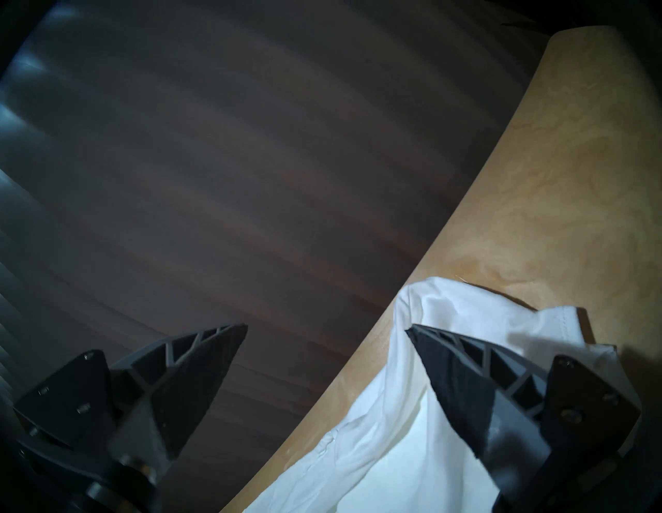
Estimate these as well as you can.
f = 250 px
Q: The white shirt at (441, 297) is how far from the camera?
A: 8.0 inches
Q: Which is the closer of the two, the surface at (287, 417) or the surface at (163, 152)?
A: the surface at (163, 152)
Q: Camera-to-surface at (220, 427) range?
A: 41.1 inches
